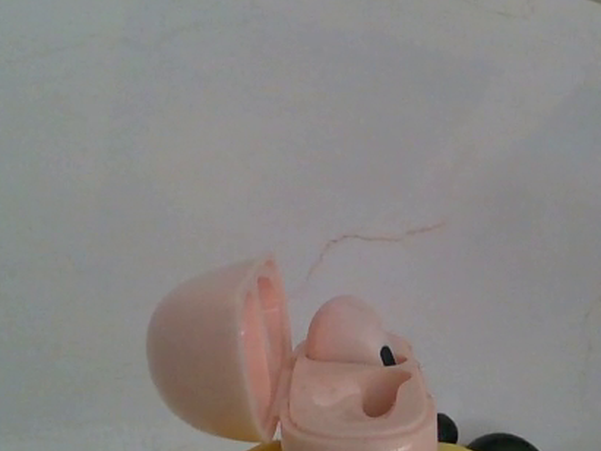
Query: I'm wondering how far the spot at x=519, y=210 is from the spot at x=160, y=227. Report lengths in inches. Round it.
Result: 8 inches
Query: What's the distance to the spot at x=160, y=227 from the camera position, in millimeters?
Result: 251 millimeters
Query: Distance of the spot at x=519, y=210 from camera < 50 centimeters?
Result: Yep
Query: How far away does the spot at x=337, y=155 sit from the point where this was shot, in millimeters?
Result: 311 millimeters
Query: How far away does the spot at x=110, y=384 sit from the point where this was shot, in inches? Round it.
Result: 8 inches
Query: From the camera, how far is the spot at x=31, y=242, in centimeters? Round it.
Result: 23 centimeters
